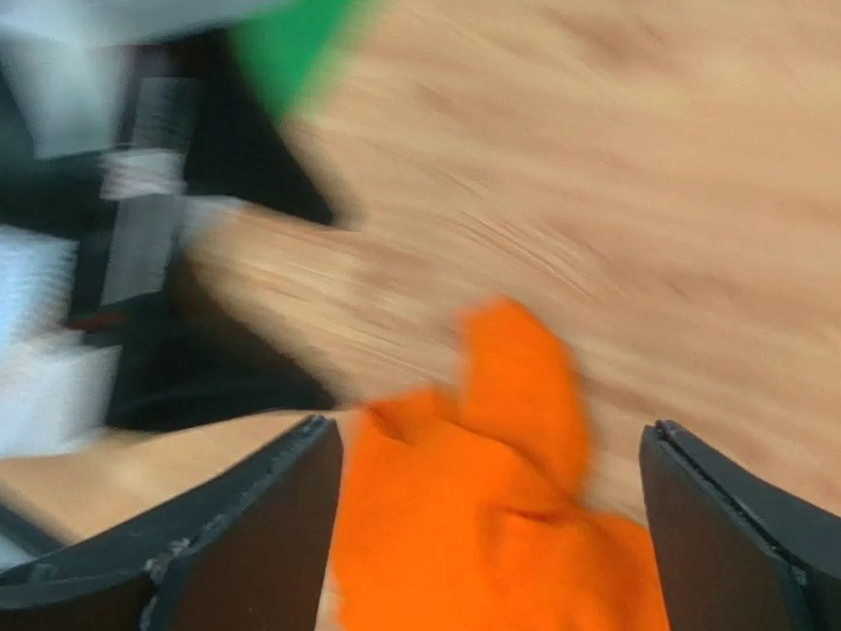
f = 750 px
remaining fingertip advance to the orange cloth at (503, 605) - 3.1 in.
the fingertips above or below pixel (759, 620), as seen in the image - Above.
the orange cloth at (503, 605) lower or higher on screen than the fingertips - Lower.
